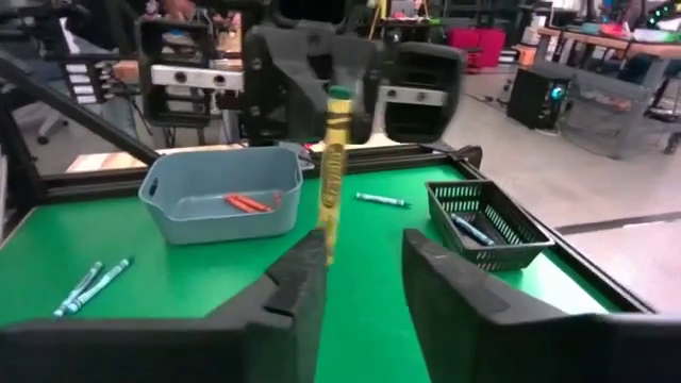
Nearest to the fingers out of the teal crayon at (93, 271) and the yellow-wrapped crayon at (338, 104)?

yellow-wrapped crayon

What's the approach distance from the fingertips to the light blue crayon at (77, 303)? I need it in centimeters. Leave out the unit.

20.2

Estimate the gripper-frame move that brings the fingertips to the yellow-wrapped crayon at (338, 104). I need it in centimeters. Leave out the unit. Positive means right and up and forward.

(-1.1, 4.0, 3.4)

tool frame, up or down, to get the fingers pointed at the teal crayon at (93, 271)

down

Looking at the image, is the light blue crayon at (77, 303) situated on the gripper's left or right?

left

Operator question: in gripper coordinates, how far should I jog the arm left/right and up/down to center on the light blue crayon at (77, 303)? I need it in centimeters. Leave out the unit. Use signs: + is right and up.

(-28.9, -18.6)

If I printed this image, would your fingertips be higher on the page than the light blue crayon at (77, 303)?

yes

